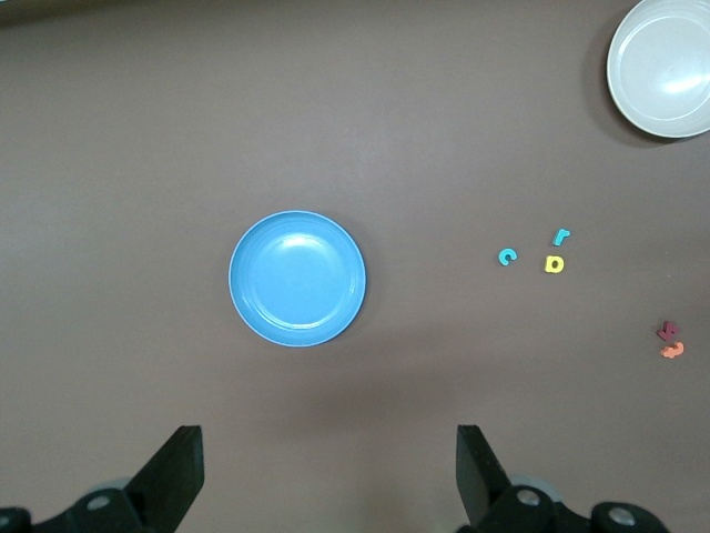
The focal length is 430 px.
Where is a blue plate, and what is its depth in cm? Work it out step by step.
Position in the image: (296, 267)
Edges: (229, 278), (365, 278)
Size in pixels = 365 - 229 = 136 px
True size ≈ 19.9 cm
Distance from the camera = focal length × true size / size in pixels = 430 × 19.9 / 136 = 62.9 cm
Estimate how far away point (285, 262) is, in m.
0.636
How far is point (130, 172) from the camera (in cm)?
63.8
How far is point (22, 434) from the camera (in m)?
0.685
